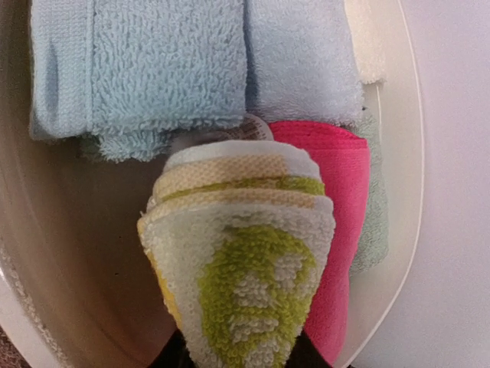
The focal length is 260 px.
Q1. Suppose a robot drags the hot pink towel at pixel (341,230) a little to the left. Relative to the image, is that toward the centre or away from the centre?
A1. toward the centre

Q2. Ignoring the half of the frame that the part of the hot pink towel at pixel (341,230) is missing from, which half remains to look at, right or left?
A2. right

